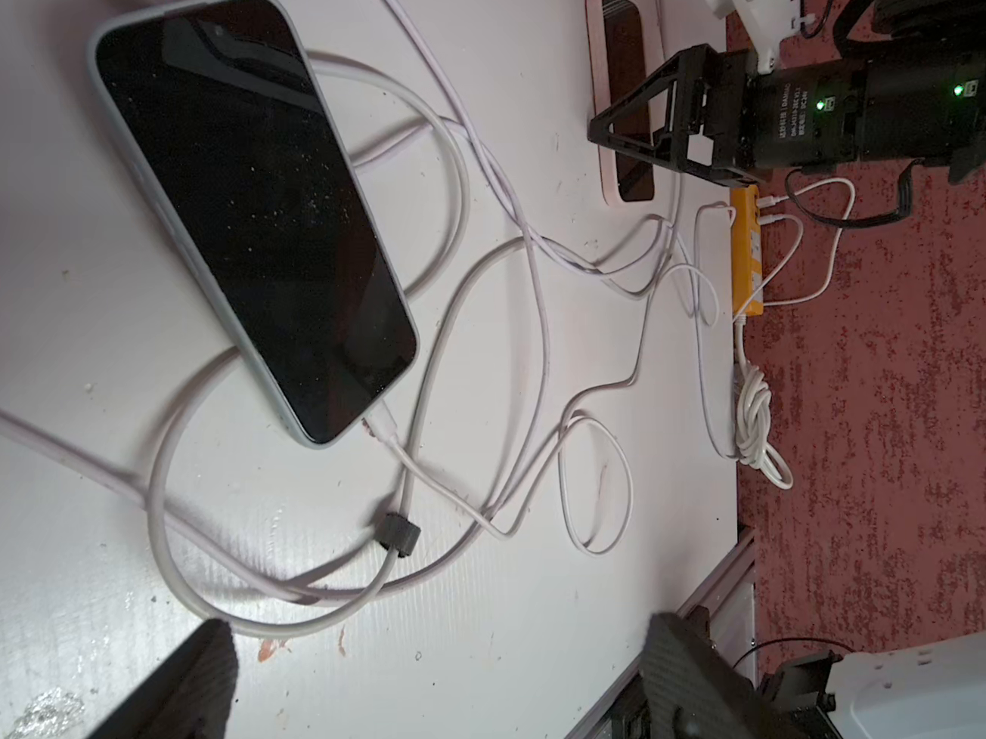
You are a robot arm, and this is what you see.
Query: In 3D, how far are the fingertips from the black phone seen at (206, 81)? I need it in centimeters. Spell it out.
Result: Seventeen centimetres.
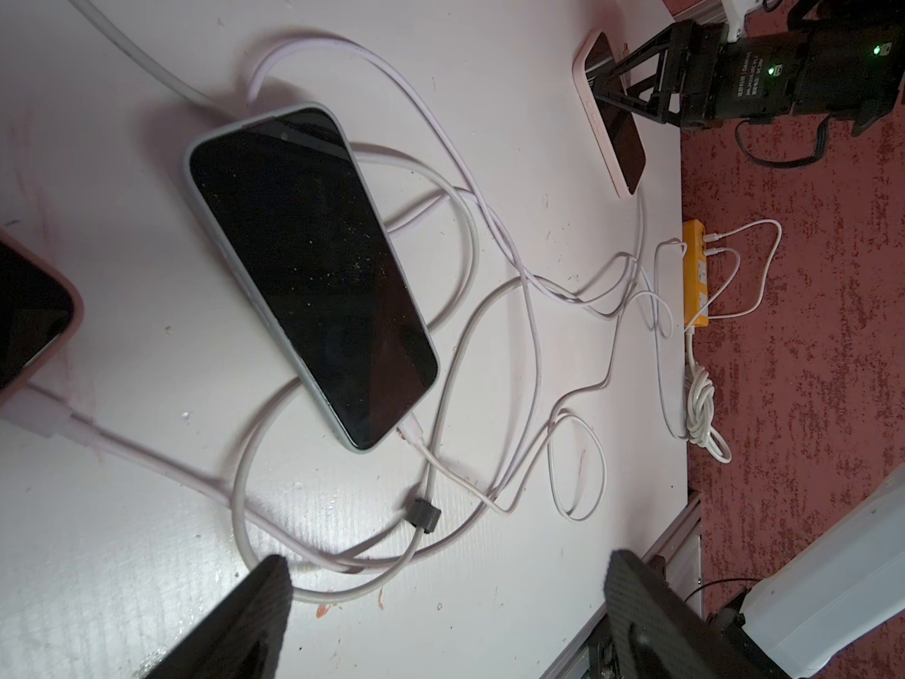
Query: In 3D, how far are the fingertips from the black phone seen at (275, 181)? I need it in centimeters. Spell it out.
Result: Sixteen centimetres.
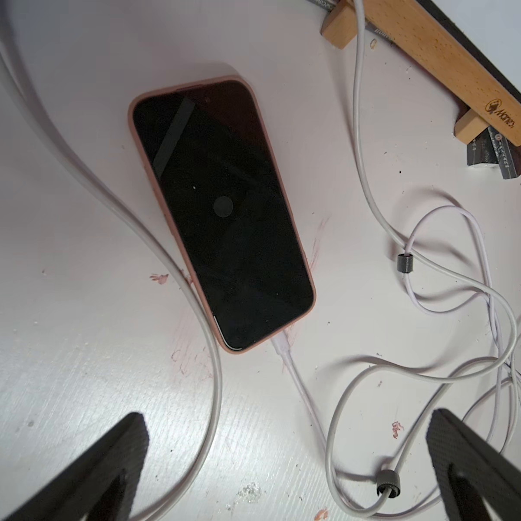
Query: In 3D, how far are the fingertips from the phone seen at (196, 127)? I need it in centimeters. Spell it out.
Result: Fifteen centimetres.
